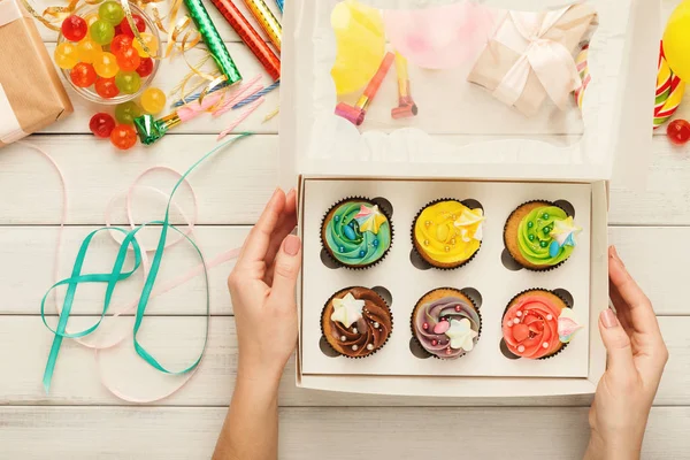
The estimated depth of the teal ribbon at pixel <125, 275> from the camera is 921 millimetres.
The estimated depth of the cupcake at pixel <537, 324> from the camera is 839 millimetres.
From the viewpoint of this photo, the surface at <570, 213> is 863 millimetres away.
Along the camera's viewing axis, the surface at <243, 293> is 840 millimetres out.
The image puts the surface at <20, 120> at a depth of 892 millimetres.
